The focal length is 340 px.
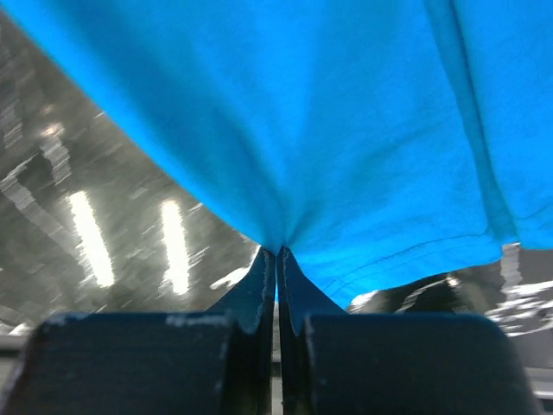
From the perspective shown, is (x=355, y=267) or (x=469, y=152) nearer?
(x=469, y=152)

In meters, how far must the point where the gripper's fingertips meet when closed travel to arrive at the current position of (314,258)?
0.019

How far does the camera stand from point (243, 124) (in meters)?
0.122

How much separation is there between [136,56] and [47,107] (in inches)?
1.64

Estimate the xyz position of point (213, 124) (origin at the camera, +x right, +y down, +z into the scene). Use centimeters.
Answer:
(-2.4, -3.2, 12.2)

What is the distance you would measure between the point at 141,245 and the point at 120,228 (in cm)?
1.3

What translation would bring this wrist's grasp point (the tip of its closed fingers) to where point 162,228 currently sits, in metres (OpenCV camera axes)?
(-0.054, -0.011, 0.010)

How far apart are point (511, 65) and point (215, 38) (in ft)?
0.303

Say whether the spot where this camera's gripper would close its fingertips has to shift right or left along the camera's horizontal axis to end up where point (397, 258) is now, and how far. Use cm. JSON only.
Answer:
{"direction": "right", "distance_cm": 5.8}

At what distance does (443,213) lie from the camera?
142 mm

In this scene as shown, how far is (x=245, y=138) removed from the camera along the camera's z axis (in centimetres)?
12.5

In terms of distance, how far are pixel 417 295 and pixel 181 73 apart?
16.5 centimetres

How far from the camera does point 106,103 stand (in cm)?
11.8

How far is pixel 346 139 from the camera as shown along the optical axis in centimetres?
12.5

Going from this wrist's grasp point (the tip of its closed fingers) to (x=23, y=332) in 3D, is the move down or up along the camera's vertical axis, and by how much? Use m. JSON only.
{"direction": "down", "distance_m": 0.062}

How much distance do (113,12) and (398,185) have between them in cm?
11.4

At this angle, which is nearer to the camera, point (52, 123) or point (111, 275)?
point (52, 123)

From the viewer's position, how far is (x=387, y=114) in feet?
0.389

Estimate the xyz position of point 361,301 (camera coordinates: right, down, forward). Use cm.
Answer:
(4.7, 5.2, 19.4)

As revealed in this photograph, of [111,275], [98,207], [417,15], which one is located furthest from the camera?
[111,275]

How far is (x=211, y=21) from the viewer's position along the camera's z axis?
0.101m

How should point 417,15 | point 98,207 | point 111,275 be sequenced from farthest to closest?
point 111,275, point 98,207, point 417,15

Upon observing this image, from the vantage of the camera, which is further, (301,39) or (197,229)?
(197,229)

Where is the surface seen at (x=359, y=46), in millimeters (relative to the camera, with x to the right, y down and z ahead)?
(25, -51, 104)

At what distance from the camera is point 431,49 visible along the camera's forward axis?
4.12 inches

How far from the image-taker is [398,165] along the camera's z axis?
129 mm

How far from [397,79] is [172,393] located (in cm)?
11.2
